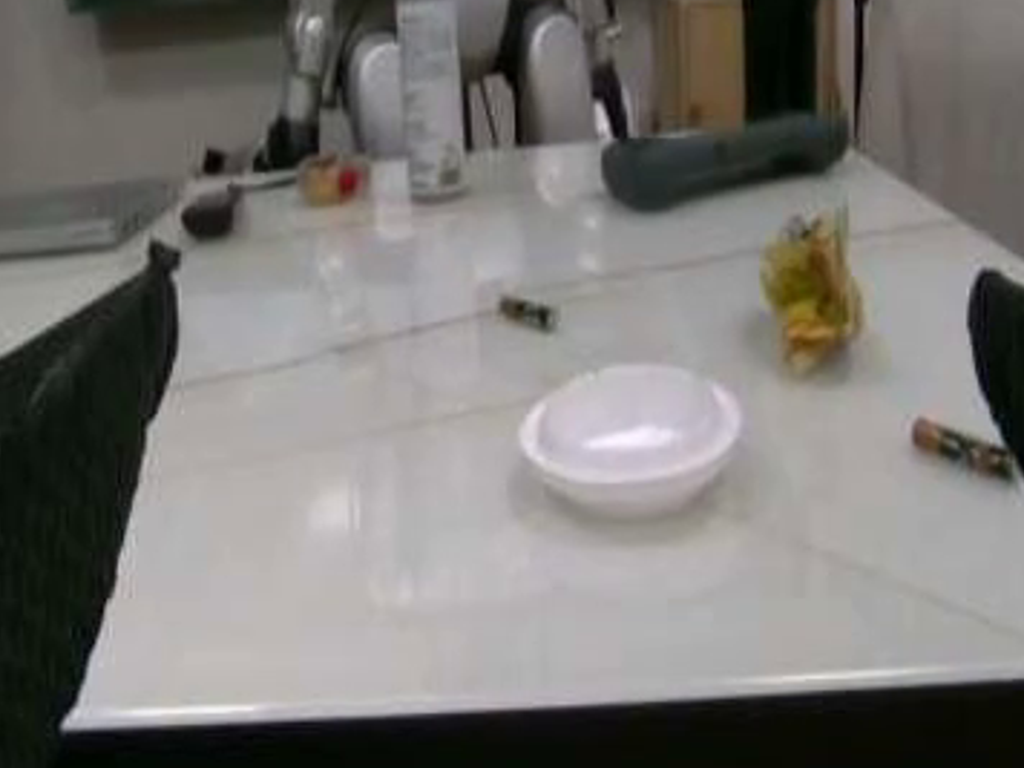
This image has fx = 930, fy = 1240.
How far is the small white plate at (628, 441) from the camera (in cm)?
38.7
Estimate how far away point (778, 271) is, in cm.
52.1
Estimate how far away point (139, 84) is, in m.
2.655
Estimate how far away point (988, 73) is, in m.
1.634
